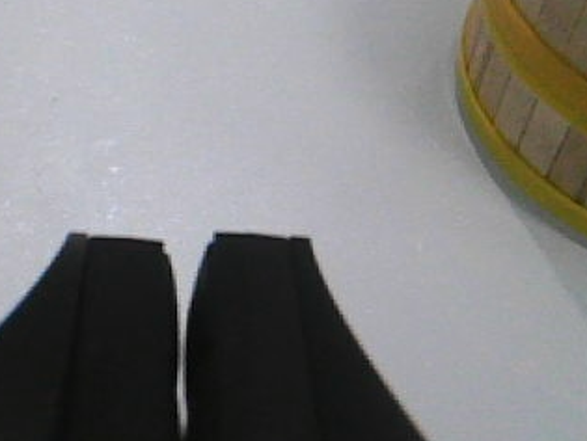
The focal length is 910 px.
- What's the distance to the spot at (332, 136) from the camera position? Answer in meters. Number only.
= 0.444
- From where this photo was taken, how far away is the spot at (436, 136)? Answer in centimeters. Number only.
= 44.9
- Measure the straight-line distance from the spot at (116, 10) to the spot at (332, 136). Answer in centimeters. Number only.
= 14.2
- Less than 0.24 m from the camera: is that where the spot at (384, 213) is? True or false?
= false
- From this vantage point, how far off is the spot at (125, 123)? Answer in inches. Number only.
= 17.2
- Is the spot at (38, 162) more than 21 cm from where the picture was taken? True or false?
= true
